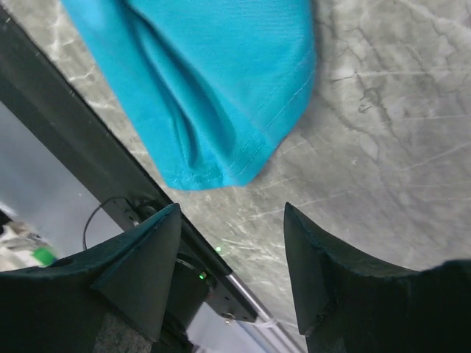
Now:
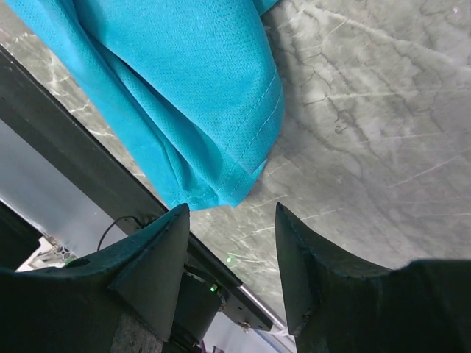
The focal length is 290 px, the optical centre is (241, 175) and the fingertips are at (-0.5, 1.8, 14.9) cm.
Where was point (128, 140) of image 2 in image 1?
[134, 112]
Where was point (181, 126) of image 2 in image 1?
[196, 97]
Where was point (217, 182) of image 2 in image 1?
[229, 158]
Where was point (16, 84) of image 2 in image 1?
[9, 45]
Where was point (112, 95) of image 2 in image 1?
[128, 58]
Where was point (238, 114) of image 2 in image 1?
[271, 81]
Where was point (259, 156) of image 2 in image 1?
[285, 128]
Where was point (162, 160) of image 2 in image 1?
[170, 134]
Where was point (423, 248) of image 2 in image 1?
[427, 233]
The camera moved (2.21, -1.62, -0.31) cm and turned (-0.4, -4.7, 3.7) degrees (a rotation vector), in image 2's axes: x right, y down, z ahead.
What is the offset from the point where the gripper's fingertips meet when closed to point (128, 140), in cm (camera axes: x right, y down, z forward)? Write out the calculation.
Match in image 1: (134, 112)
Lens distortion: small
Without the rotation = (134, 112) rotated by (0.4, 4.7, -3.7) degrees = (156, 118)
Parallax in x = 156 − 128 = 28 px
Pixels from centre = 156 − 241 = -85 px
Depth = (focal length × move right − pixels from centre × move ahead) ÷ parallax = (290 × 2.21 − (-85) × (-0.31)) ÷ 28 = (640.9 − 26.35) ÷ 28 = 614.55 ÷ 28 = 21.9 cm
Right of the camera = (x − centre x) × depth ÷ focal length = (128 − 241) × 21.9 ÷ 290 = -8.5 cm
Down from the camera = (y − centre y) × depth ÷ focal length = (140 − 175) × 21.9 ÷ 290 = -2.6 cm
Offset = (right, down, depth) − fingertips = (-8.5, -2.6, 21.9) − (-0.5, 1.8, 14.9) = (-8.0, -4.4, 7.0) cm
Would closing now pinch that exact spot? no
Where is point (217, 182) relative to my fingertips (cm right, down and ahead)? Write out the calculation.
Match in image 1: (229, 158)
Lens distortion: small
Without the rotation = (229, 158) rotated by (0.4, 4.7, -3.7) degrees = (252, 156)
Parallax in x = 252 − 217 = 35 px
Pixels from centre = 252 − 241 = 11 px
Depth = (focal length × move right − pixels from centre × move ahead) ÷ parallax = (290 × 2.21 − 11 × (-0.31)) ÷ 35 = (640.9 − (-3.41)) ÷ 35 = 644.31 ÷ 35 = 18.4 cm
Right of the camera = (x − centre x) × depth ÷ focal length = (217 − 241) × 18.4 ÷ 290 = -1.5 cm
Down from the camera = (y − centre y) × depth ÷ focal length = (182 − 175) × 18.4 ÷ 290 = 0.4 cm
Offset = (right, down, depth) − fingertips = (-1.5, 0.4, 18.4) − (-0.5, 1.8, 14.9) = (-1.0, -1.4, 3.5) cm
Would closing now pinch that exact spot? no
